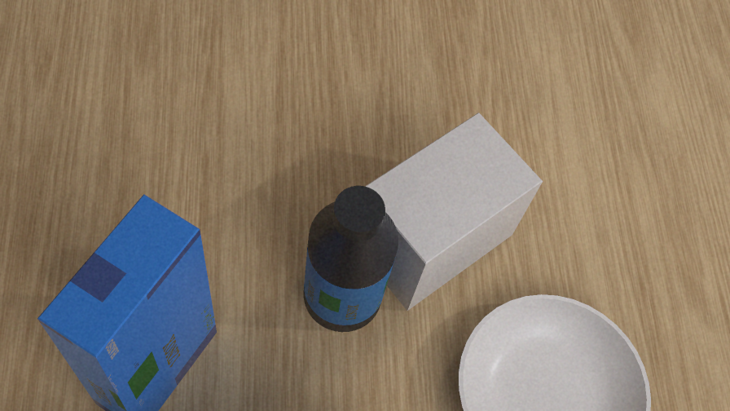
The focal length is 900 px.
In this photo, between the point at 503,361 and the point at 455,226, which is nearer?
the point at 455,226

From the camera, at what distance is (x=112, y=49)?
2.376 feet

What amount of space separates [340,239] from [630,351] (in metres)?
0.23

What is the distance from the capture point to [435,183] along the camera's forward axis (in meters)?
0.60

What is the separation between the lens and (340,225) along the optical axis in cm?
52.2

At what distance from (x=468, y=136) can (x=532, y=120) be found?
13.5 cm

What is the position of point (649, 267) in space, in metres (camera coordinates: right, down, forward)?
(0.215, 0.046, 0.682)

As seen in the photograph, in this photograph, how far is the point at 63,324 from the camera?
1.463 ft

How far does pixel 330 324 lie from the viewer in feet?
2.06

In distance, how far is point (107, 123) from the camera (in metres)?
0.69

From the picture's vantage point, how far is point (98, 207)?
2.171 feet

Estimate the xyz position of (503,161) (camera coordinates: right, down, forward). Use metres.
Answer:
(0.093, -0.030, 0.609)

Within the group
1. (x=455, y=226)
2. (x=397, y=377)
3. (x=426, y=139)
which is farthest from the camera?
(x=426, y=139)

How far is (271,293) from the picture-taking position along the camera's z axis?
644mm

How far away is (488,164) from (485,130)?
2.7 centimetres

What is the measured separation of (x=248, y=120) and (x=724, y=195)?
38.1 cm

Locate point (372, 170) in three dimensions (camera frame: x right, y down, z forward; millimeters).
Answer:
(6, -27, 697)

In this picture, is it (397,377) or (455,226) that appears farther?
(397,377)

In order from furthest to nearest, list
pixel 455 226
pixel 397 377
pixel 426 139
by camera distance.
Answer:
pixel 426 139 > pixel 397 377 > pixel 455 226

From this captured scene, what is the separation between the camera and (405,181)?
1.952 ft

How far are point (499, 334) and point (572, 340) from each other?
54 mm

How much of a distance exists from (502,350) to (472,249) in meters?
0.07

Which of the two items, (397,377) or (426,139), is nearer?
(397,377)
